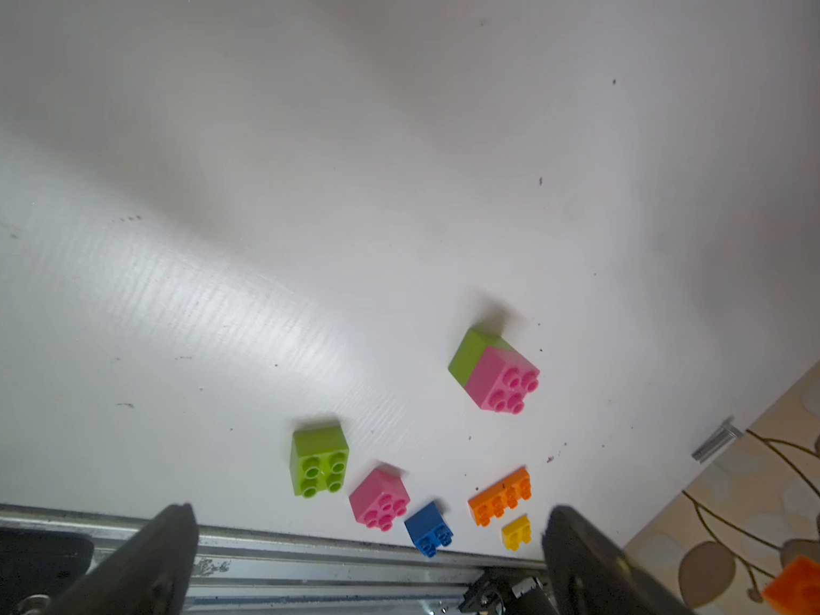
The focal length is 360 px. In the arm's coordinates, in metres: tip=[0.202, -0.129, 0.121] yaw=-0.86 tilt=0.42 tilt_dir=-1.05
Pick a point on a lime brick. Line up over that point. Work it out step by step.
Lime brick: at (320, 452)
Spot straight below the gripper: (280, 317)
Gap right in the image ≈ 0.010 m
Gap up in the image ≈ -0.079 m
Image right, in the arm's axes = (cos(yaw), sin(yaw)) = (cos(-0.86), sin(-0.86)) = (0.652, -0.758)
Image up, in the arm's axes = (-sin(yaw), cos(yaw)) = (0.758, 0.652)
Move = gap right · image right + gap up · image up = 0.010 · (0.652, -0.758) + (-0.079) · (0.758, 0.652) = (-0.053, -0.059) m
New position = tip + move = (0.202, -0.129) + (-0.053, -0.059) = (0.149, -0.188) m
Distance to move = √((-0.053)² + (-0.059)²) = 0.079 m
Lined up before moving (within 0.02 m)? 0.079 ≥ 0.02, so no
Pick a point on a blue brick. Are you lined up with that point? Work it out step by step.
Blue brick: at (431, 534)
Spot straight below the gripper: (280, 317)
Gap right in the image ≈ 0.094 m
Gap up in the image ≈ -0.211 m
Image right, in the arm's axes = (cos(yaw), sin(yaw)) = (cos(-0.86), sin(-0.86)) = (0.652, -0.758)
Image up, in the arm's axes = (-sin(yaw), cos(yaw)) = (0.758, 0.652)
Move = gap right · image right + gap up · image up = 0.094 · (0.652, -0.758) + (-0.211) · (0.758, 0.652) = (-0.099, -0.209) m
New position = tip + move = (0.202, -0.129) + (-0.099, -0.209) = (0.103, -0.338) m
Distance to move = √((-0.099)² + (-0.209)²) = 0.231 m
Lined up (within 0.02 m)? 0.231 ≥ 0.02, so no
